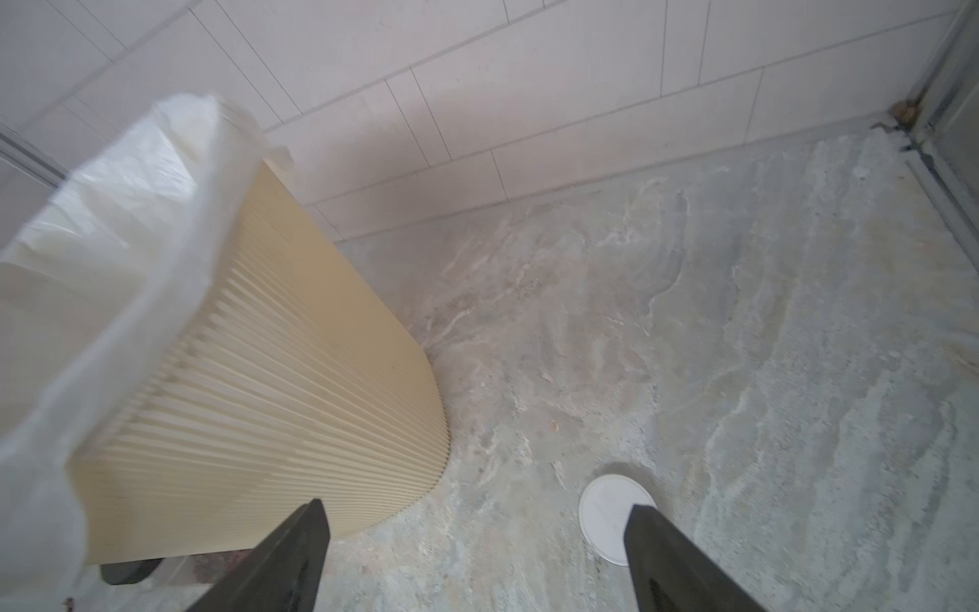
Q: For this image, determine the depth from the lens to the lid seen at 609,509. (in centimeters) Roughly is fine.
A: 30
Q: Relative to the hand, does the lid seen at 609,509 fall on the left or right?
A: right
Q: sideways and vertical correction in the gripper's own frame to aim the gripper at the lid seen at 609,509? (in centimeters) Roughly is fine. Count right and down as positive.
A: (12, 18)
